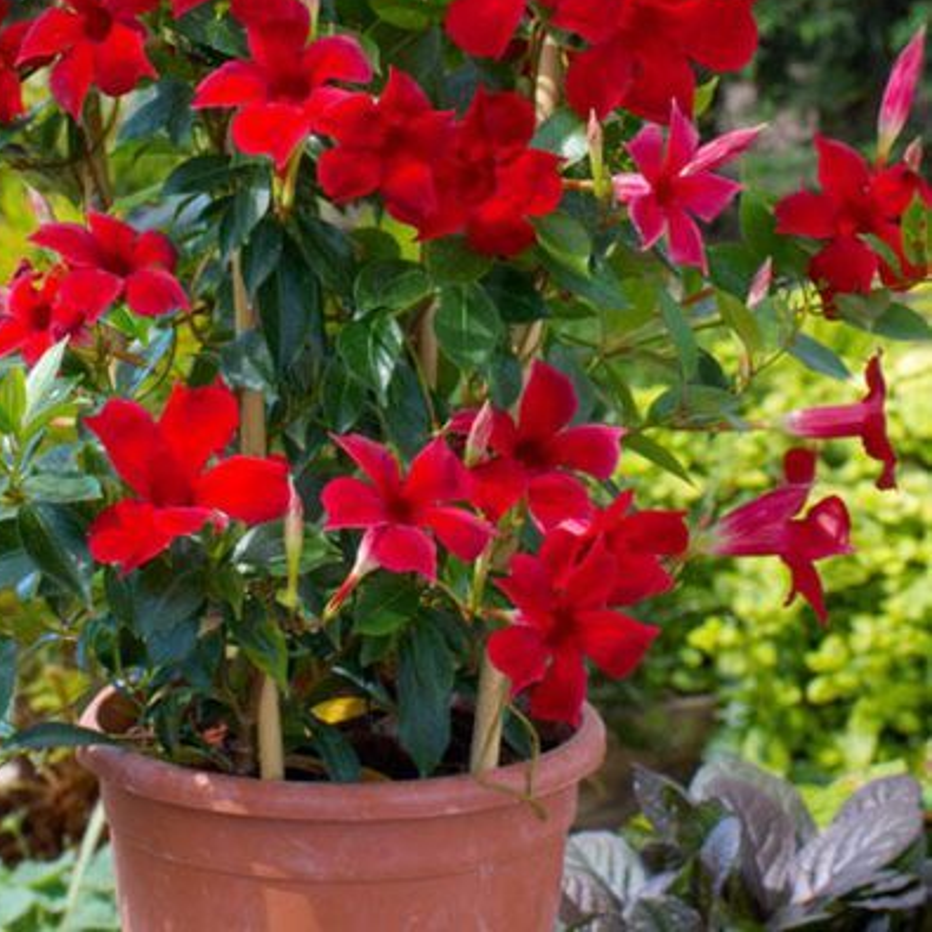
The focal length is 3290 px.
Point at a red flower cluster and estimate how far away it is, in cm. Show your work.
Pixel: (444, 166)
Edges: (322, 128), (560, 197)
Size in the image = √((560 - 322)² + (197 - 128)²) = 248 px
Actual size ≈ 11.1 cm
Distance = focal length · actual size / size in the image = 3290 · 11.1 / 248 = 147.3 cm
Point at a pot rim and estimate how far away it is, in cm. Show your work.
Pixel: (343, 791)
Edges: (79, 758), (588, 772)
Size in the image = √((588 - 79)² + (772 - 758)²) = 509 px
Actual size ≈ 24.7 cm
Distance = focal length · actual size / size in the image = 3290 · 24.7 / 509 = 159.7 cm
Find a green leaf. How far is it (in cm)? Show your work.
Pixel: (425, 694)
Edges: (425, 621), (425, 775)
Size in the image = 775 - 621 = 154 px
Actual size ≈ 7.4 cm
Distance = focal length · actual size / size in the image = 3290 · 7.4 / 154 = 158.1 cm
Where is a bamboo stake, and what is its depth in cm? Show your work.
Pixel: (256, 449)
Edges: (237, 256), (274, 779)
Size in the image = √((274 - 237)² + (779 - 256)²) = 524 px
Actual size ≈ 26.1 cm
Distance = focal length · actual size / size in the image = 3290 · 26.1 / 524 = 163.9 cm
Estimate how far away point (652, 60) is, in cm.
150.2
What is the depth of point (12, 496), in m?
1.542
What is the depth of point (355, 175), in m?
1.461
